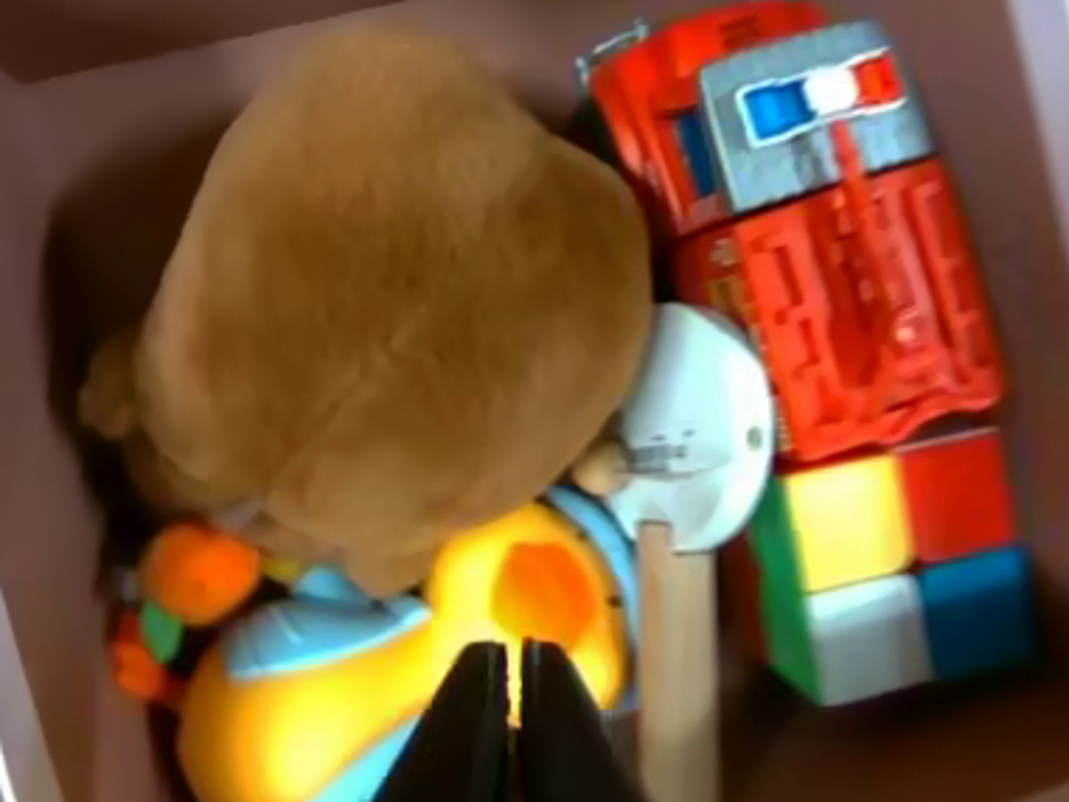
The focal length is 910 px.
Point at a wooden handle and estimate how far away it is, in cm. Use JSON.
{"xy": [677, 688], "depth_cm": 17.6}
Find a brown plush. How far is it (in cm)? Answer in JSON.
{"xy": [397, 309], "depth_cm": 15.2}
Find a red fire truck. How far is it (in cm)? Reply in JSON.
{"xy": [831, 225], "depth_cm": 16.5}
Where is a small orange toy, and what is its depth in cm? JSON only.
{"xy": [189, 570], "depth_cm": 17.5}
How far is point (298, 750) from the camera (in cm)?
16.9
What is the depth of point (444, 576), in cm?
18.1
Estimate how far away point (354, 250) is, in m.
0.15
